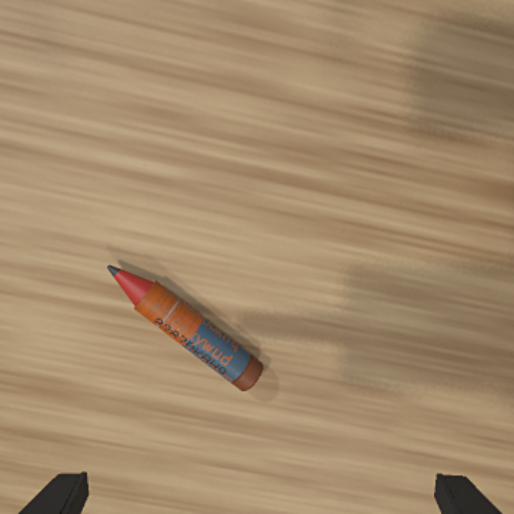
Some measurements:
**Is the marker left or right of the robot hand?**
left

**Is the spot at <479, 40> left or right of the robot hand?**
right

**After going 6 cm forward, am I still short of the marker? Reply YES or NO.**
YES.

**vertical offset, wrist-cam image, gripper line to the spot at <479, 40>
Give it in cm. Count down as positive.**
-12.3

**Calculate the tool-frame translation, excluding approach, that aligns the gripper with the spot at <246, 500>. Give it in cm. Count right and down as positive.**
[-0.8, +10.2]

